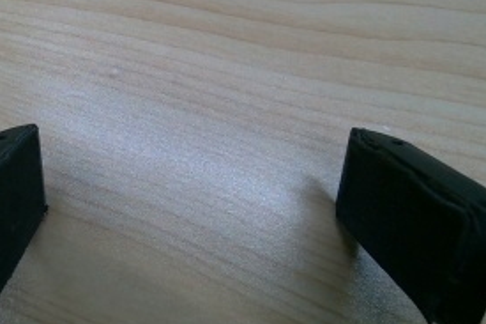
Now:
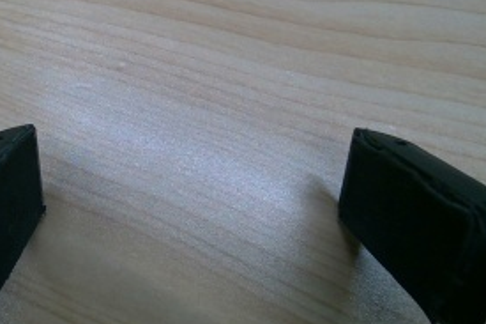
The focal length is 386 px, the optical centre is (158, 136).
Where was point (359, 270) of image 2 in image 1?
[358, 272]
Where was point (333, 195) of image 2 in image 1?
[330, 197]
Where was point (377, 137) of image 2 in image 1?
[374, 136]
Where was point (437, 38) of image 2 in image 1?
[428, 37]
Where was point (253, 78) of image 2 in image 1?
[247, 82]
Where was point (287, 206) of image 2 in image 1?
[284, 210]
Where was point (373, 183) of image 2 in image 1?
[370, 185]
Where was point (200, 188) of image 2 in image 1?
[197, 195]
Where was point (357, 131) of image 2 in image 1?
[354, 131]
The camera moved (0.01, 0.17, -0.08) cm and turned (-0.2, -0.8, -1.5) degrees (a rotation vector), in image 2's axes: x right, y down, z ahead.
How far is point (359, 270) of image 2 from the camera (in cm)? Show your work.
In image 1: (358, 272)
Lens distortion: small
With the camera's turn undone = (358, 272) rotated by (0.2, 0.8, 1.5) degrees = (361, 277)
Parallax in y = 277 − 270 = 7 px, too small to triangulate
Estimated depth ≈ 9.5 cm
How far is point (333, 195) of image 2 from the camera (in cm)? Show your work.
In image 1: (330, 197)
Lens distortion: small
With the camera's turn undone = (330, 197) rotated by (0.2, 0.8, 1.5) degrees = (335, 201)
Parallax in y = 201 − 195 = 6 px, too small to triangulate
Estimated depth ≈ 10.3 cm
